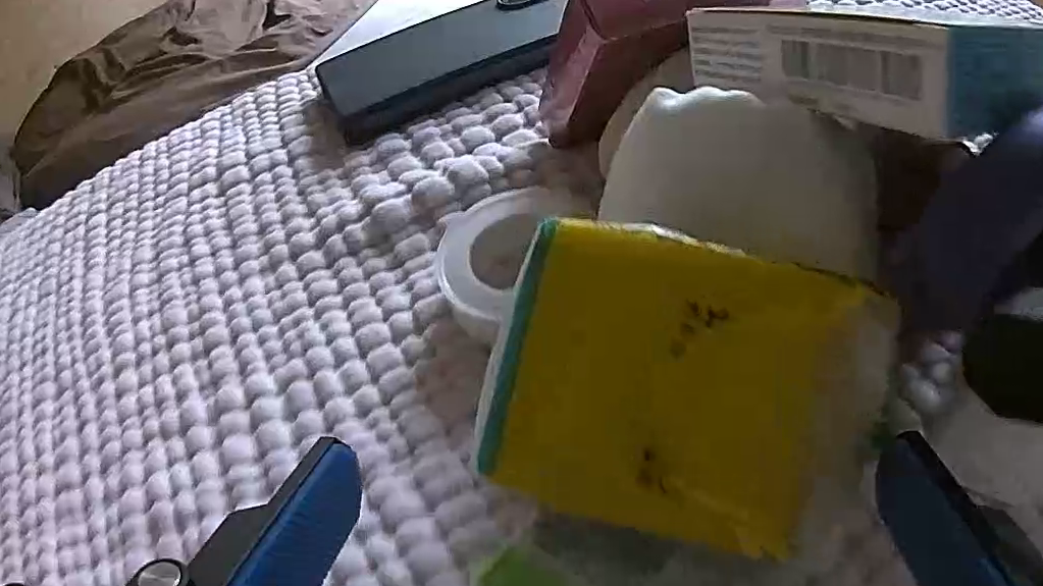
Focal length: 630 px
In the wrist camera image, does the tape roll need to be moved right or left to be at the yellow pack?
right
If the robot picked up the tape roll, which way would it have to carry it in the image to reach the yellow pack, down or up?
down
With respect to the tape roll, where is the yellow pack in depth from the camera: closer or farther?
closer
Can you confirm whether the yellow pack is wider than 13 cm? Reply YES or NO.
NO
